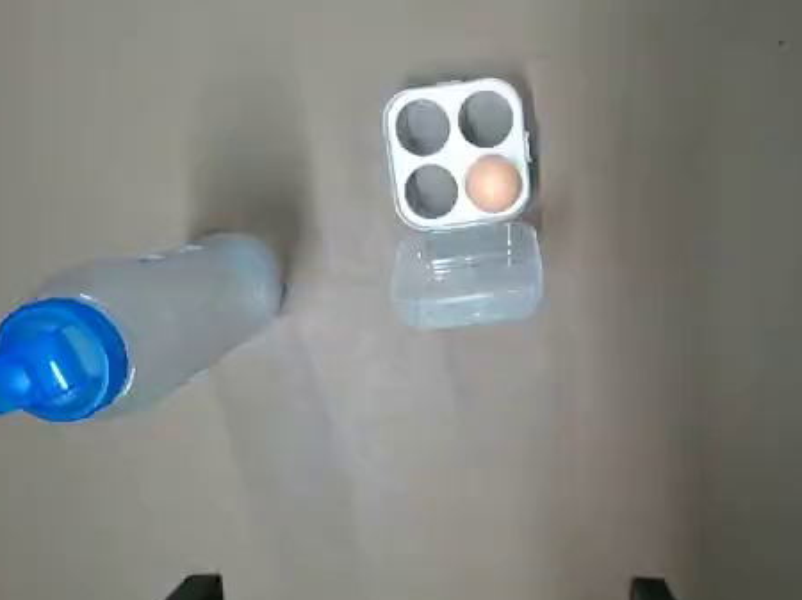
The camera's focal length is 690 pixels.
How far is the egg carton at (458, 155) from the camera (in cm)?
49.7
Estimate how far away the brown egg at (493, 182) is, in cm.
50.2
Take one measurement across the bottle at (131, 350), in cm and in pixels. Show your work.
Physical span ≈ 8.4 cm
Endpoints: (112, 260), (143, 406)
Apparent span = sqrt((143 - 112)^2 + (406 - 260)^2) = 149 px
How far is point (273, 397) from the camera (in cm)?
59.8
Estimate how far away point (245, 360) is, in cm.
59.0
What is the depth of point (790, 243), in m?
0.55
